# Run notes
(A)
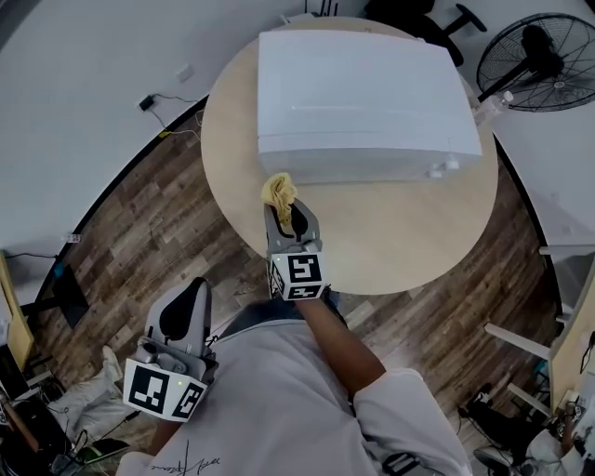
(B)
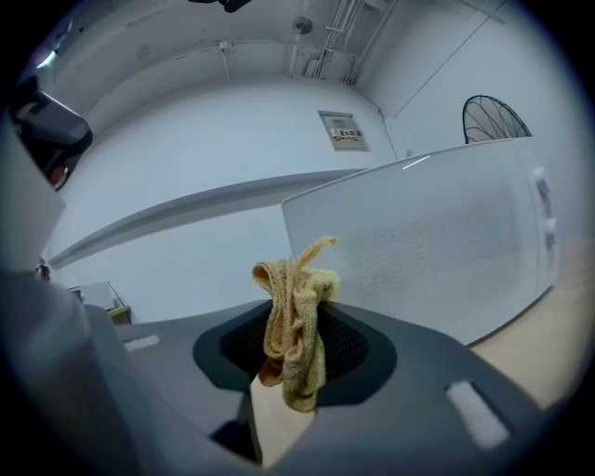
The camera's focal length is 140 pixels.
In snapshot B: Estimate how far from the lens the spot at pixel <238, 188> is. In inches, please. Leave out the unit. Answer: 39.9
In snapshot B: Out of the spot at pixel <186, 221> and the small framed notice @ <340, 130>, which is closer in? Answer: spot at pixel <186, 221>
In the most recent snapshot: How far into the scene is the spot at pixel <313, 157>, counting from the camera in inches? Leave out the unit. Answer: 42.3
